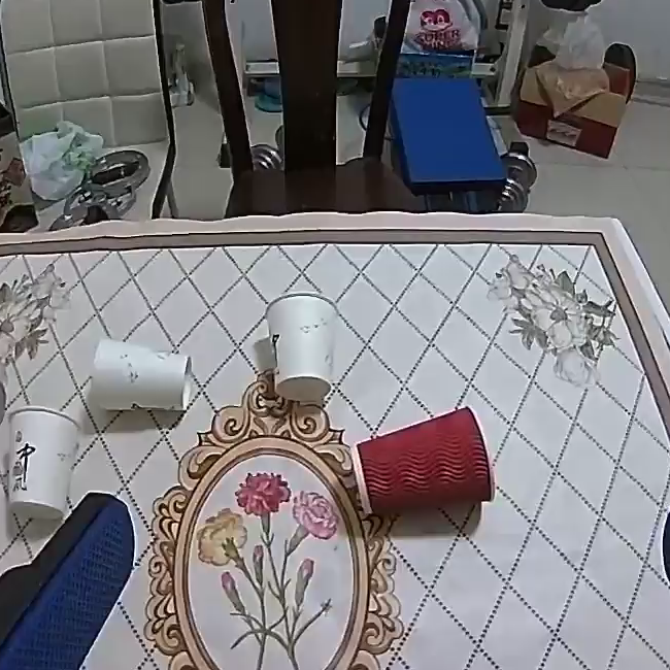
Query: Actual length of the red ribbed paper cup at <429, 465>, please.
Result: About 10.8 cm, I think.
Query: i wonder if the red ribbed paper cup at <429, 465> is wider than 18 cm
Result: no
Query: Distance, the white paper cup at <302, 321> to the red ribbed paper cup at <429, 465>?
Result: Around 19.2 cm.
